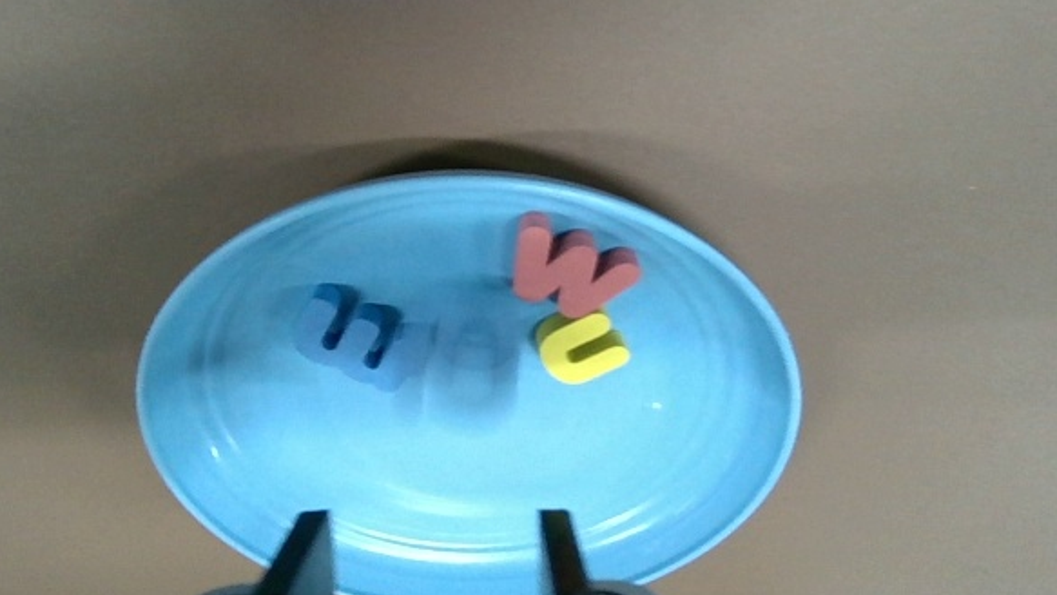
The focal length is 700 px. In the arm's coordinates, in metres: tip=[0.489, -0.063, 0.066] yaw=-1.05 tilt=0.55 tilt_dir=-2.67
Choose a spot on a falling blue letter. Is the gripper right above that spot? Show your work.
Falling blue letter: pixel (459, 374)
Spot straight below the gripper: (448, 347)
Gap right in the picture ≈ 0.003 m
Gap up in the picture ≈ -0.012 m
Picture right, in the arm's axes = (cos(yaw), sin(yaw)) = (cos(-1.05), sin(-1.05)) = (0.498, -0.867)
Picture up, in the arm's axes = (-sin(yaw), cos(yaw)) = (0.867, 0.498)
Move = gap right · picture right + gap up · picture up = 0.003 · (0.498, -0.867) + (-0.012) · (0.867, 0.498) = (-0.009, -0.009) m
Target = tip + move = (0.489, -0.063) + (-0.009, -0.009) = (0.480, -0.072) m
Length of the move = √((-0.009)² + (-0.009)²) = 0.013 m
Lined up (within 0.02 m)? 0.013 < 0.02, so yes
